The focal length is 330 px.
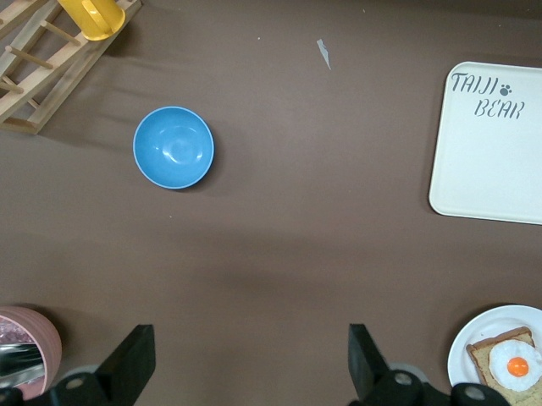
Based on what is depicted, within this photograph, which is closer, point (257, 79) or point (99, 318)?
point (257, 79)

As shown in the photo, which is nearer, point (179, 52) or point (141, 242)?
point (179, 52)

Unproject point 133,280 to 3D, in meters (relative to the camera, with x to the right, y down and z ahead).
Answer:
(-0.266, 0.139, 0.619)

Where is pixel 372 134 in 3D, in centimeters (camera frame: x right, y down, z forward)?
(17.4, -12.9, 57.8)

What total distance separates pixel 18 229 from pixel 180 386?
1.416 ft

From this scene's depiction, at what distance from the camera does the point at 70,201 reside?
23.81 inches

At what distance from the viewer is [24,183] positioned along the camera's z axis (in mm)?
603

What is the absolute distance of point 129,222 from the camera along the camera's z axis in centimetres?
60.7

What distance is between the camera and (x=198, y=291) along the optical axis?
2.025ft

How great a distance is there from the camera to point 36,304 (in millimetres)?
630

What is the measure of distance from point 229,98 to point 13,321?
1.747 feet

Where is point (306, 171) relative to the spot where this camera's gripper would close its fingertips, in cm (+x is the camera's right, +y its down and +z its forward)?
(7.0, -12.6, 42.4)

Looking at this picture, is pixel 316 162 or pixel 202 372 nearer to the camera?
pixel 316 162

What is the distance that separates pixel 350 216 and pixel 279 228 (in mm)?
131

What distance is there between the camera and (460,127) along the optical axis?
1.873 feet

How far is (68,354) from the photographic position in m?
0.640

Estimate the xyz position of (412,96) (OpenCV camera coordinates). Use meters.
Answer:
(0.243, -0.194, 0.569)

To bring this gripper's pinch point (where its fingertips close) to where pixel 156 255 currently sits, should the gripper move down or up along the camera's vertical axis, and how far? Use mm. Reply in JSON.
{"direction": "down", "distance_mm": 29}

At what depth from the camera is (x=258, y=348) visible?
0.626 metres

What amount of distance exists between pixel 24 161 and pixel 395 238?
69.6cm

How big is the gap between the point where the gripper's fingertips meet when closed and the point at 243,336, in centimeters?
49.7

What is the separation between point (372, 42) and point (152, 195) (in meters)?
0.472

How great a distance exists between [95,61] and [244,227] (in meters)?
0.390

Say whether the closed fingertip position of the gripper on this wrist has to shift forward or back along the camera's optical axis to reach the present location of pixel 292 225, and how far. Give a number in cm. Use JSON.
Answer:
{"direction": "forward", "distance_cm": 43.5}

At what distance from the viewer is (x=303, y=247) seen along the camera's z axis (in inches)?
23.74
